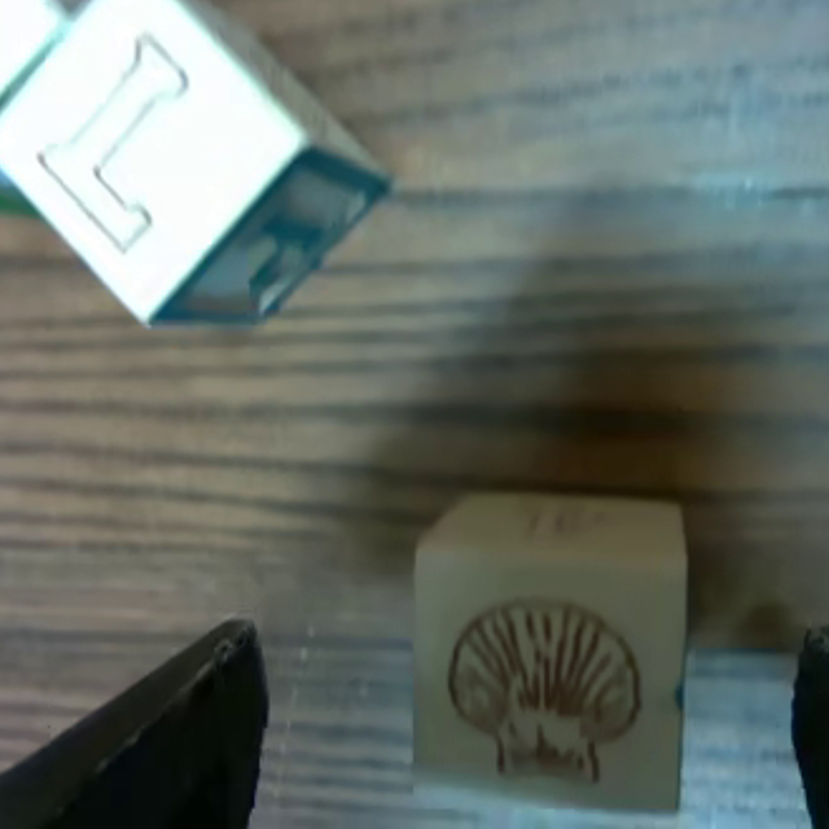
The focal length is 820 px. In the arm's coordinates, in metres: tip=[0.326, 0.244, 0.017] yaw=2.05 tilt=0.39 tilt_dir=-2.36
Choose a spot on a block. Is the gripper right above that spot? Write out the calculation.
Block: at (553, 641)
Where the gripper would land: (525, 672)
Gap right in the image: about 0.004 m
Gap up in the image: about 0.007 m
Image right, in the arm's axes = (cos(yaw), sin(yaw)) = (cos(2.05), sin(2.05)) = (-0.461, 0.887)
Image up, in the arm's axes = (-sin(yaw), cos(yaw)) = (-0.887, -0.461)
Move = gap right * image right + gap up * image up = 0.004 * (-0.461, 0.887) + 0.007 * (-0.887, -0.461) = (-0.008, 0.000) m
Goal = tip + move = (0.326, 0.244) + (-0.008, 0.000) = (0.318, 0.244) m
Distance to move = sqrt((-0.008)^2 + 0.000^2) = 0.008 m
Lined up (within 0.02 m)? 0.008 < 0.02, so yes
